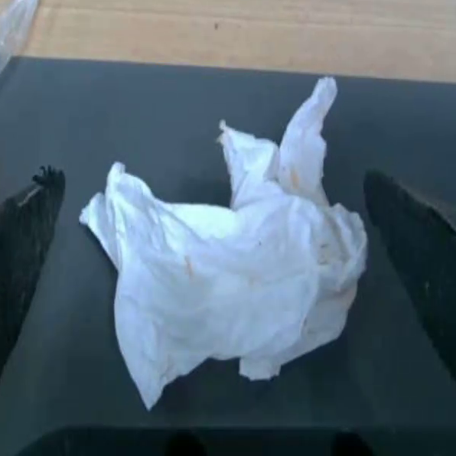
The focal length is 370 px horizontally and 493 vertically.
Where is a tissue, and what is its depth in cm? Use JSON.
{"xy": [251, 281], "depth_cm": 11.7}
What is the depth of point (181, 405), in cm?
11.9
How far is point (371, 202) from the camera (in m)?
0.125
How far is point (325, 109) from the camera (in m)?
0.152
